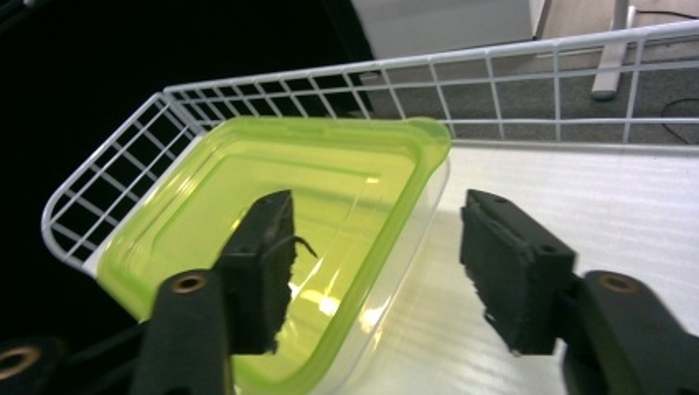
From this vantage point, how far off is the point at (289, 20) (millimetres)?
Around 1201 mm.
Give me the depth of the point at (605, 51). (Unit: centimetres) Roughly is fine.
Around 135 cm.
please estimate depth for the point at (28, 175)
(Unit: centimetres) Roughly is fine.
Around 89 cm.
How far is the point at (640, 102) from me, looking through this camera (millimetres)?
Around 1126 mm.
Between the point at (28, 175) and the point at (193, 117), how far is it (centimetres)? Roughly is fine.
Around 85 cm.
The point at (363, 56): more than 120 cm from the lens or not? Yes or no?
Yes.
